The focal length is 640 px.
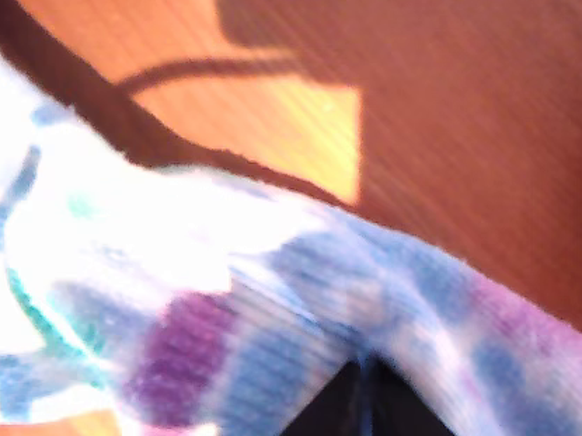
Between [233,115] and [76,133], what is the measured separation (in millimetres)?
33

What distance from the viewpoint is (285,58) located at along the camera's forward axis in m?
0.136

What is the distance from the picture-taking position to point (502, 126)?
12.4 cm

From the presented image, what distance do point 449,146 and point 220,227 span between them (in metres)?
0.049

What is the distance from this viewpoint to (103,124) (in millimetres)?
150

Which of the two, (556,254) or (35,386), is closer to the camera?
(556,254)

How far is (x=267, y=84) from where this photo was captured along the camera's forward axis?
138 millimetres

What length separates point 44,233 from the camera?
0.139 meters

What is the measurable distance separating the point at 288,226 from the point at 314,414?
3.8 cm

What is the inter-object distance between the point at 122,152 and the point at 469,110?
77mm

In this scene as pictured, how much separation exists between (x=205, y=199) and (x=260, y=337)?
3.0 centimetres

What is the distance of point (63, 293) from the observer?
0.455 feet

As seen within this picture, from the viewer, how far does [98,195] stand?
13.6 centimetres

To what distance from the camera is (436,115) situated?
0.419ft

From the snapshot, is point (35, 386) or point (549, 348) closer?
point (549, 348)

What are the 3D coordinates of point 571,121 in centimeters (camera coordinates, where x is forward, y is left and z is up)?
(12.0, -5.4, 1.9)

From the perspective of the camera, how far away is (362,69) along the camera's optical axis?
0.131 m

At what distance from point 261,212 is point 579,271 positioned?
0.064m

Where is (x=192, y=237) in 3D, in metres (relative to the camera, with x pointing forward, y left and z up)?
(0.131, 0.020, -0.004)

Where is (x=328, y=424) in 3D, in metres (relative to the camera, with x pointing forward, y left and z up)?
(0.099, -0.006, -0.033)
